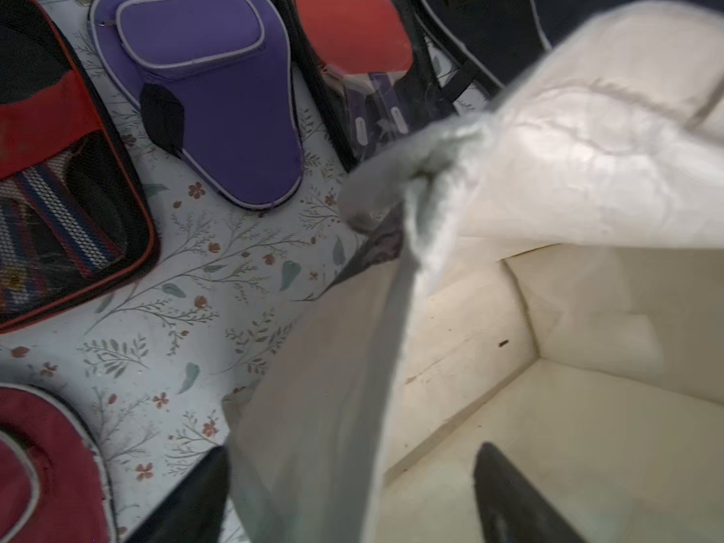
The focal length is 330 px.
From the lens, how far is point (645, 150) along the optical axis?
10.5 cm

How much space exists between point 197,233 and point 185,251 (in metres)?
0.021

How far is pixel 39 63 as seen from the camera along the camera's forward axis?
29.0 centimetres

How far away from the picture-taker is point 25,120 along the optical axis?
0.271 meters

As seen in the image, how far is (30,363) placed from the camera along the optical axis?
0.874ft

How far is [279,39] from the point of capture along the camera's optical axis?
0.374 m

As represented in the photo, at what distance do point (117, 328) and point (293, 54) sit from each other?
33.4cm

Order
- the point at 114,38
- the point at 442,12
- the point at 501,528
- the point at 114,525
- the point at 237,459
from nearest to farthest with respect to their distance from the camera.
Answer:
the point at 501,528 → the point at 237,459 → the point at 114,525 → the point at 114,38 → the point at 442,12

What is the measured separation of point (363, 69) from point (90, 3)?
286 millimetres

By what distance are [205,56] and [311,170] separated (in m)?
0.153

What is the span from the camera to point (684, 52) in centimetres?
9.0

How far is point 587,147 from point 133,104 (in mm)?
390

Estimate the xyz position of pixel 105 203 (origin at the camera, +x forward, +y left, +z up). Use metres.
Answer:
(0.282, 0.228, 0.056)

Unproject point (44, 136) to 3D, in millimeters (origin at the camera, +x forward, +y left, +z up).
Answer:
(273, 274, 109)

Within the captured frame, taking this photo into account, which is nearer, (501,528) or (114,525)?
(501,528)

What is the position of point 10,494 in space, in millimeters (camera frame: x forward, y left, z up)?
(232, 263, -156)

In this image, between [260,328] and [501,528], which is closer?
[501,528]

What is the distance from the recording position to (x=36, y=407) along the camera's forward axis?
24.5cm

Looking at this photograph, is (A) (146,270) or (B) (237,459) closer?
(B) (237,459)

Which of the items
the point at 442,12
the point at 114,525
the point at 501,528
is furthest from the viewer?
the point at 442,12

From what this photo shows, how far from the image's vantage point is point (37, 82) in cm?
28.6

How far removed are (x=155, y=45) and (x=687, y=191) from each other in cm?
42.8

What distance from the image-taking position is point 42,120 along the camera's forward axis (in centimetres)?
27.5
